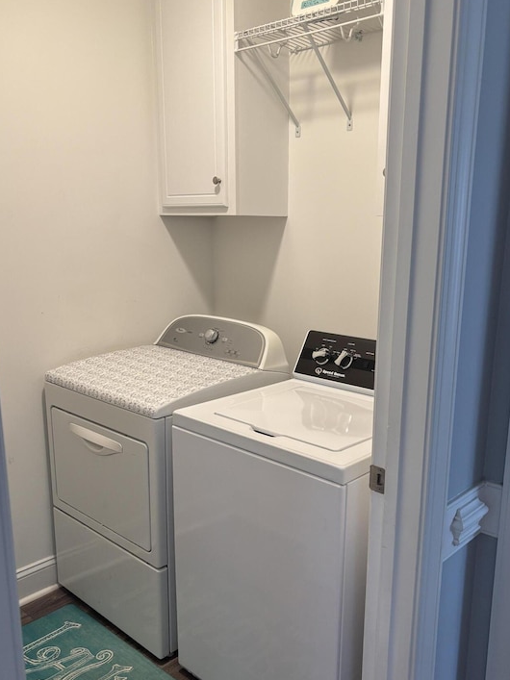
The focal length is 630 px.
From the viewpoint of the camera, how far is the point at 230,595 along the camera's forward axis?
1.76 m

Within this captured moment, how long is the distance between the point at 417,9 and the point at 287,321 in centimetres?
166

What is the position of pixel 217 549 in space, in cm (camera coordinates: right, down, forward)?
(-10, 59, 177)

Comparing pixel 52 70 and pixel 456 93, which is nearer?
pixel 456 93

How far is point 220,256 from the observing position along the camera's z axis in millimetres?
2842

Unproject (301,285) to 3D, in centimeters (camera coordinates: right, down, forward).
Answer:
(19, -22, 256)

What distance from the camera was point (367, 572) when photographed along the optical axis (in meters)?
1.36

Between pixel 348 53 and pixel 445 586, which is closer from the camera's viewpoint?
pixel 445 586

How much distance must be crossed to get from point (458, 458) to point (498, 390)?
0.60ft

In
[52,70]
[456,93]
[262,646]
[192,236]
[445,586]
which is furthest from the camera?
[192,236]

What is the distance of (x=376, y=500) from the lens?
125 centimetres

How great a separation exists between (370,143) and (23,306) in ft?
4.44

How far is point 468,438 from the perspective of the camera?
1.28m

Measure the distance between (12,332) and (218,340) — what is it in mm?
739

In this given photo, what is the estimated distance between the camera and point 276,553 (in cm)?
160

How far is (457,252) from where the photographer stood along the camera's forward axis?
109 centimetres

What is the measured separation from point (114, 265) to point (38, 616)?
134cm

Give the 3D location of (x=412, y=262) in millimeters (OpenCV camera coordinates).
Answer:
(278, -138, 1118)

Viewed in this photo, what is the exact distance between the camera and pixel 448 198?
3.49ft

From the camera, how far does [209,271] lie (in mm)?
2874

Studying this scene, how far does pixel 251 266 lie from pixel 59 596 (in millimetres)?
1528

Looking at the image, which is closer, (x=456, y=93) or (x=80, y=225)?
(x=456, y=93)

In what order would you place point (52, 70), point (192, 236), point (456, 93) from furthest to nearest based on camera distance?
point (192, 236) → point (52, 70) → point (456, 93)
